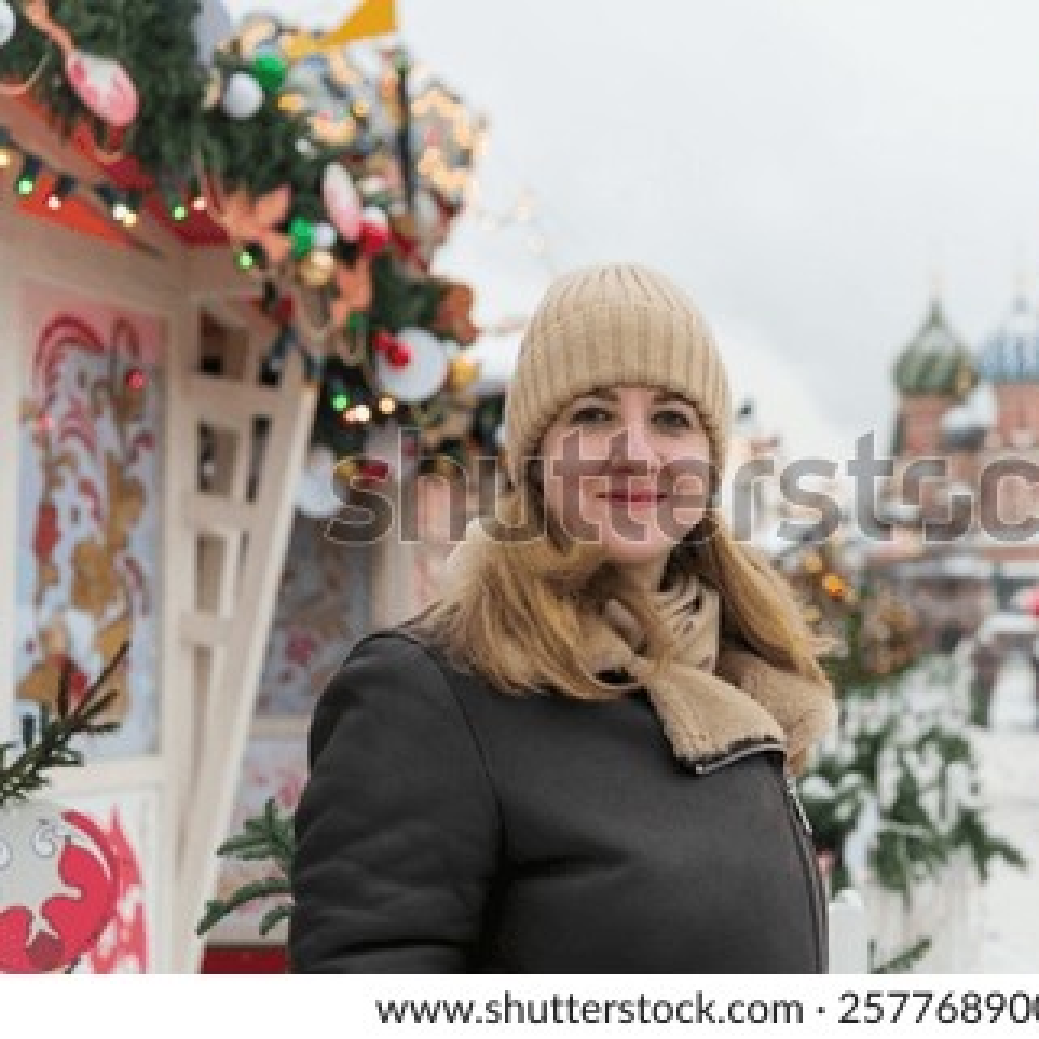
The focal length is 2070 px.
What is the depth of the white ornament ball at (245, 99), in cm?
455.9
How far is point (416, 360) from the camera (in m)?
5.398
